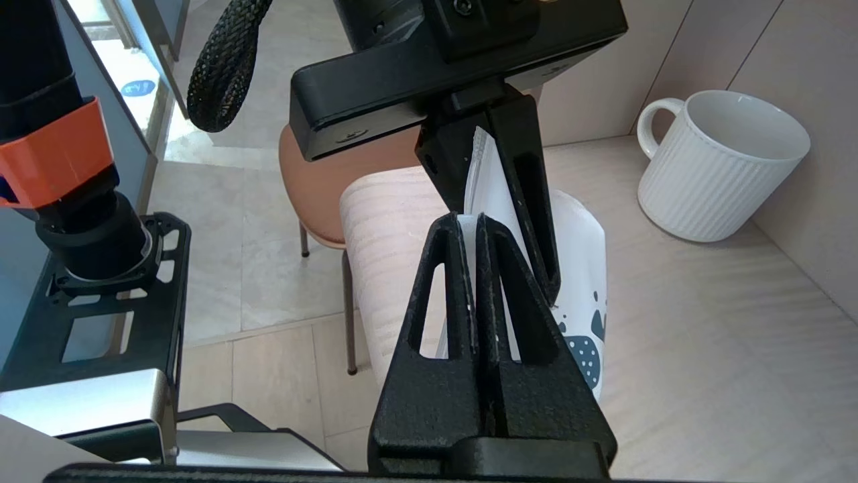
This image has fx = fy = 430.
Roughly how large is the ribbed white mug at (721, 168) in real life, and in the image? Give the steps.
Physical size ≈ 12.1 cm
Endpoints: (651, 104), (760, 204)
Apparent size = √((760 - 651)² + (204 - 104)²) = 148 px
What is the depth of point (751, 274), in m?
0.348
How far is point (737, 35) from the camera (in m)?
0.362
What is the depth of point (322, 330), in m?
1.136
